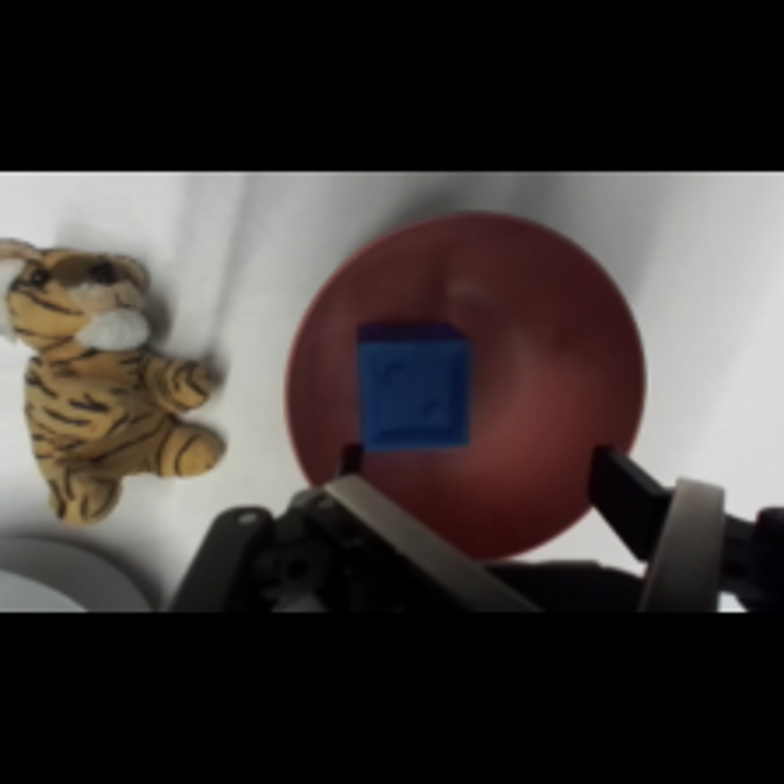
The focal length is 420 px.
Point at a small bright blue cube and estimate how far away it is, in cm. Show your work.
Location: (414, 383)
Opposite edges: (362, 388), (467, 388)
Span in the image = 467 - 362 = 105 px
Real span: about 5.0 cm
Distance from the camera = focal length * real span / span in the image = 420 * 5.0 / 105 = 20.0 cm
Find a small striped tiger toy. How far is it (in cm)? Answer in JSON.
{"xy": [103, 411], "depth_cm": 18.6}
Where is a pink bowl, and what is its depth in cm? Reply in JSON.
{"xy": [558, 362], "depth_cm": 24.7}
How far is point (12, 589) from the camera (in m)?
0.273
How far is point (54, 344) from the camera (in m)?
0.205
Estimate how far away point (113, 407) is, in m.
0.187
